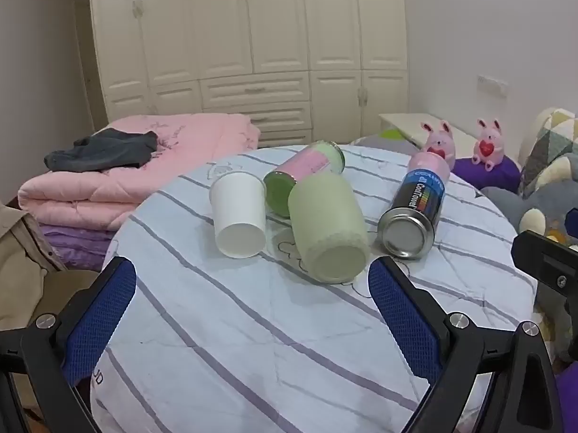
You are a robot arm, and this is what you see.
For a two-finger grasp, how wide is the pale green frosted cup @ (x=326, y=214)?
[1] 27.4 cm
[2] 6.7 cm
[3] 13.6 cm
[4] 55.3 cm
[2]
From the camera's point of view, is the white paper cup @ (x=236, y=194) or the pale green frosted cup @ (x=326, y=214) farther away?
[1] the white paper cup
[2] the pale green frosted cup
[1]
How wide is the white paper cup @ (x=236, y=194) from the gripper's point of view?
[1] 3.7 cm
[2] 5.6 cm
[2]
